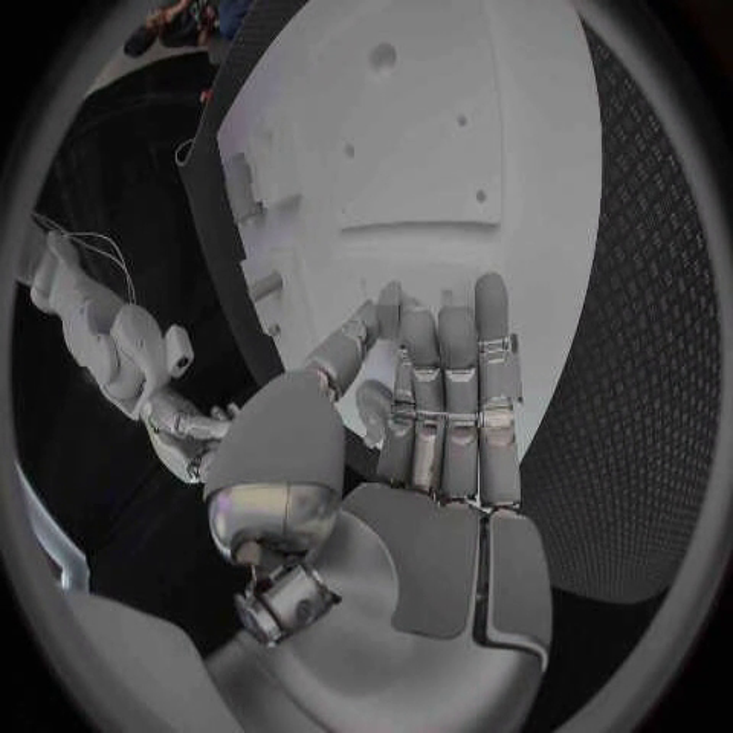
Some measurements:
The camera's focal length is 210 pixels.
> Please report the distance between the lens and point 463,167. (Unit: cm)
7.5 centimetres
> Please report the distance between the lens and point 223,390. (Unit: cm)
116.1 centimetres
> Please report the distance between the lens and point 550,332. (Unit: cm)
8.7 centimetres
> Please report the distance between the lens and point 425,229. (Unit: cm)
10.9 centimetres
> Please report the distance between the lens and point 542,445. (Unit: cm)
12.2 centimetres
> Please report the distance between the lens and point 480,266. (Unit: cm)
9.8 centimetres
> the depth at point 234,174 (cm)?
14.7 centimetres
